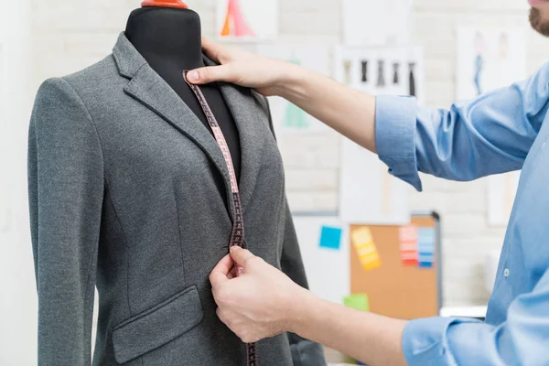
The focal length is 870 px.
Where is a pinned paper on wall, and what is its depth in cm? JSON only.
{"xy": [285, 108], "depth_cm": 193.0}
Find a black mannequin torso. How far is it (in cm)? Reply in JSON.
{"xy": [177, 57], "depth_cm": 121.1}
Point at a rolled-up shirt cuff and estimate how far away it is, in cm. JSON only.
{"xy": [397, 136], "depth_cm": 130.7}
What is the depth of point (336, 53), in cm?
192.2
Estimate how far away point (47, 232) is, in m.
1.096
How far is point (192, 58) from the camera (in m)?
1.225
